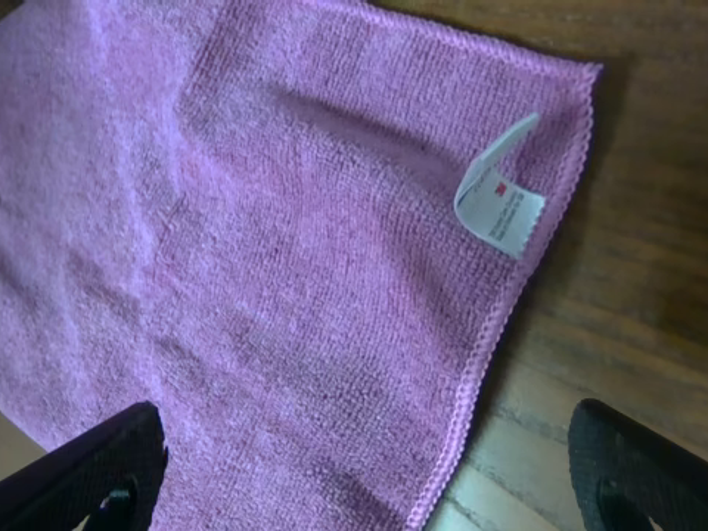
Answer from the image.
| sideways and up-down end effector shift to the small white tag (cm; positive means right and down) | (+4, -3) |
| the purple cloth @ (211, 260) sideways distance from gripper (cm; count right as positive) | -6 |
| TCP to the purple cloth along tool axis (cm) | 10 |
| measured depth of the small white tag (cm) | 13 |
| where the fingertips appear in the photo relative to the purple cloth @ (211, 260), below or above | below |
